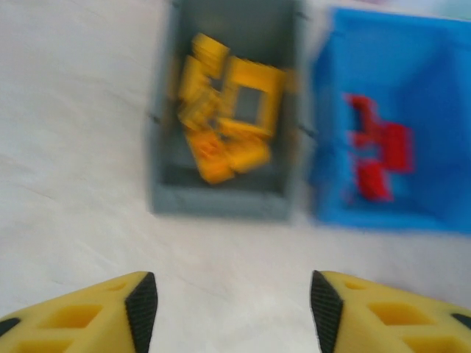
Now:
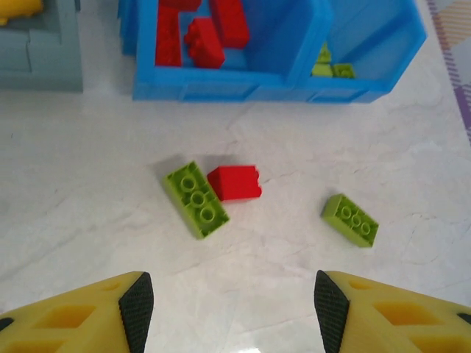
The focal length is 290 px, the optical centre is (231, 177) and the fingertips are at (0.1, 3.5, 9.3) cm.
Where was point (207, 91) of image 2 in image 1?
[375, 224]
